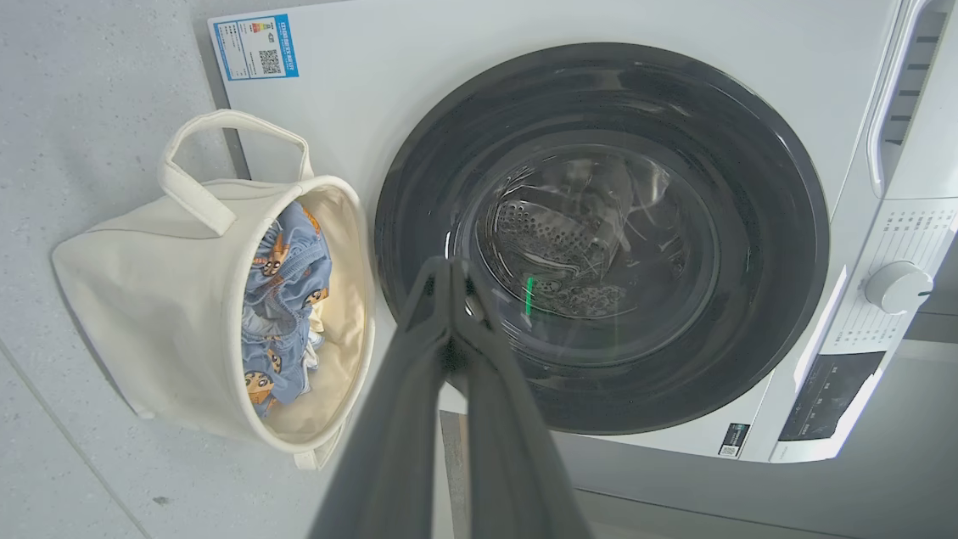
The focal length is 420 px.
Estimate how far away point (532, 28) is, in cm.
38.6
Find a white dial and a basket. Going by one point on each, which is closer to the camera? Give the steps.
White dial: pixel (898, 286), depth ≈ 41.9 cm
Basket: pixel (142, 309), depth ≈ 32.9 cm
Comparison: 32.9 < 41.9
Closer to the camera: basket
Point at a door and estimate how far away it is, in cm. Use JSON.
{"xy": [601, 234], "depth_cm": 50.9}
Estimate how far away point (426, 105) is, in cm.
44.3
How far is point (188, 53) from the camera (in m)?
0.46
